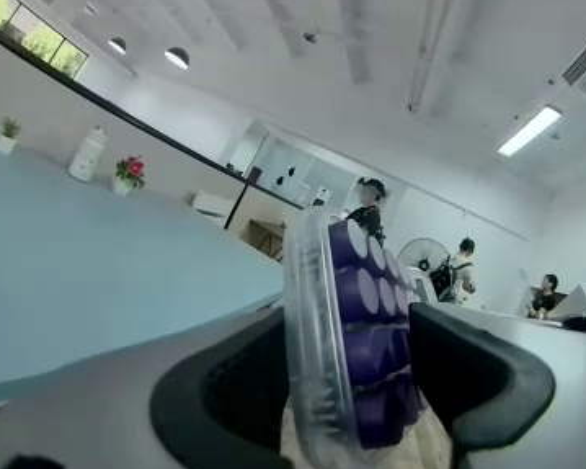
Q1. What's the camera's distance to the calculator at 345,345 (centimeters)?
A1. 8.2 centimeters.

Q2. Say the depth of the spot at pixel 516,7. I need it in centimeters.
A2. 102.7 centimeters.

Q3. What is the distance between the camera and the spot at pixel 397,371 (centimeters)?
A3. 8.9 centimeters.

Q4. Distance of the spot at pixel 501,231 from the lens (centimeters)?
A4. 305.4 centimeters.

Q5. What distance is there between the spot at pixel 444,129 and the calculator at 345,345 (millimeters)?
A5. 4418 millimeters.

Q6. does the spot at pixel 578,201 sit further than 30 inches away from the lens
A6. Yes.

